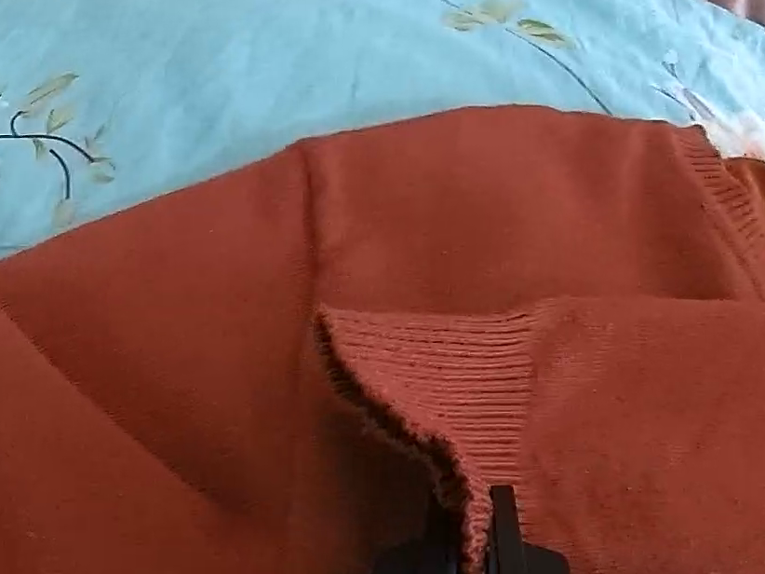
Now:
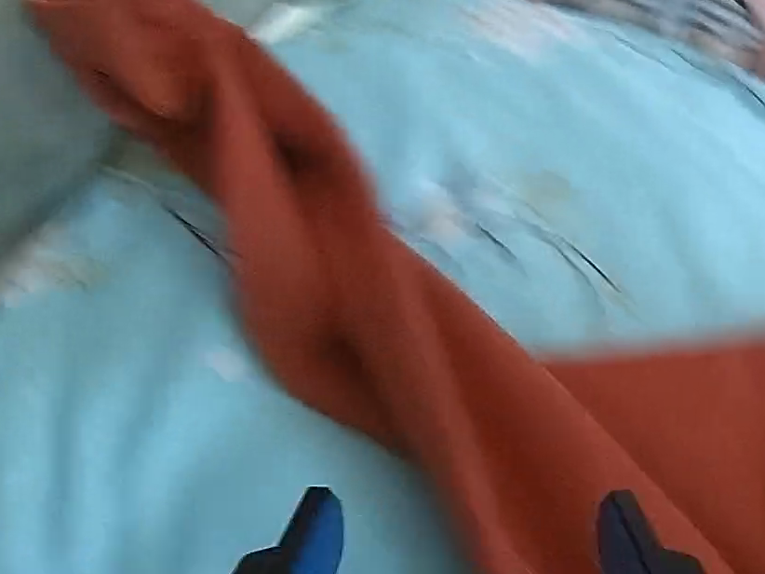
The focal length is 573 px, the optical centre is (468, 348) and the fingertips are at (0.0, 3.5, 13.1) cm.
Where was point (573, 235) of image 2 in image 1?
[63, 125]
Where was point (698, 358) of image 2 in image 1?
[166, 207]
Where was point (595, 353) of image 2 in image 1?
[46, 238]
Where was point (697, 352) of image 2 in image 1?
[168, 200]
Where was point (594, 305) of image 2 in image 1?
[64, 188]
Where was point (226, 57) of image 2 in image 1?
out of view
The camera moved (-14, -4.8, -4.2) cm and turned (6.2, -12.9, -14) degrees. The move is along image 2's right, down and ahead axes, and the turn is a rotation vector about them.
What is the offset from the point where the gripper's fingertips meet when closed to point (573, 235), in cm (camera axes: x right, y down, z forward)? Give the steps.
Same point in image 1: (63, 125)
Lens distortion: too large to triangulate
Depth by eye ≈ 24.9 cm
Right of the camera ≈ 4.7 cm
Down from the camera ≈ -5.0 cm
Offset = (right, down, depth) − fingertips = (4.7, -5.0, 24.9) − (0.0, 3.5, 13.1) = (4.7, -8.5, 11.8) cm
Would the fingertips close on that exact spot? no
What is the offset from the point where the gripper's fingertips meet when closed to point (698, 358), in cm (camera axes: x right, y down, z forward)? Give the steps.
Same point in image 1: (166, 207)
Lens distortion: too large to triangulate
Depth by eye ≈ 22.2 cm
Right of the camera ≈ 9.5 cm
Down from the camera ≈ 0.4 cm
Offset = (right, down, depth) − fingertips = (9.5, 0.4, 22.2) − (0.0, 3.5, 13.1) = (9.5, -3.1, 9.1) cm
Would the fingertips close on that exact spot? no
